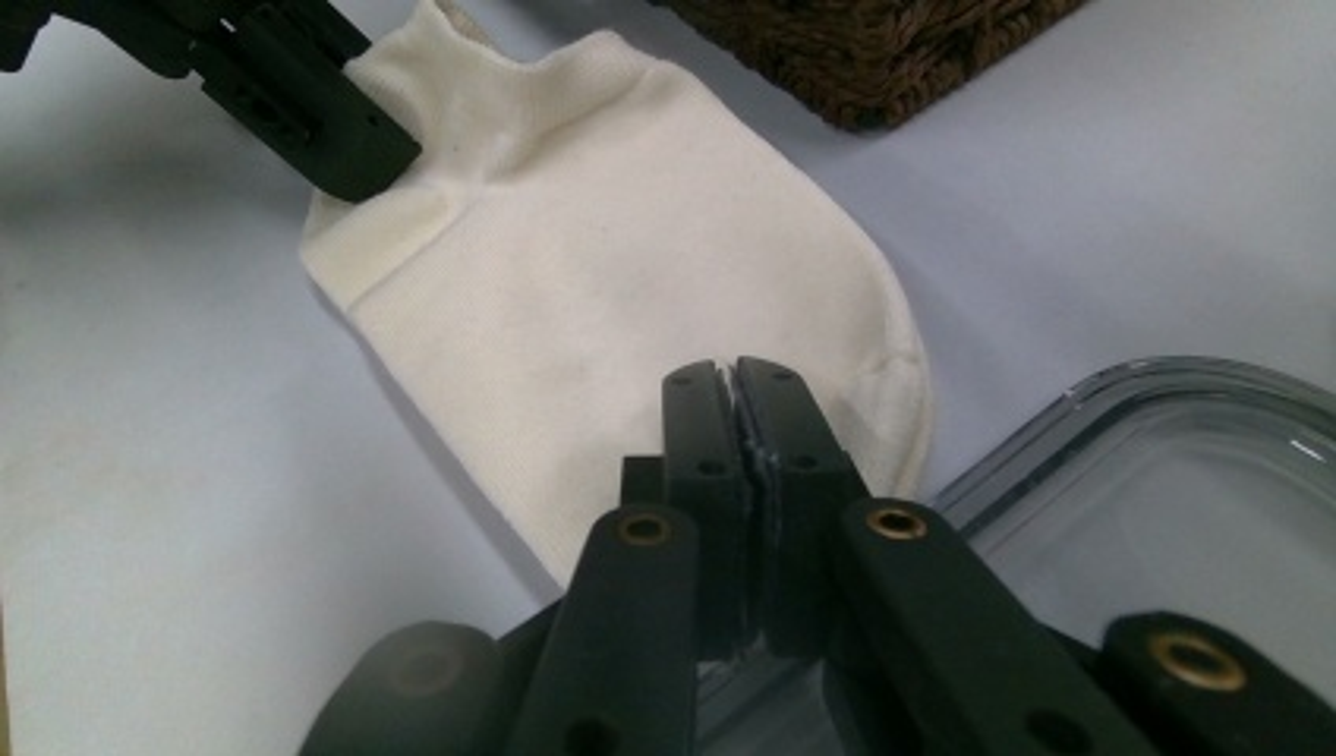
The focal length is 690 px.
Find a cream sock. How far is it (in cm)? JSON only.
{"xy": [631, 269], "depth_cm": 12.1}
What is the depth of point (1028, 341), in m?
0.124
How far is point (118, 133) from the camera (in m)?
0.203
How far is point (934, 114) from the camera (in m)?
0.156
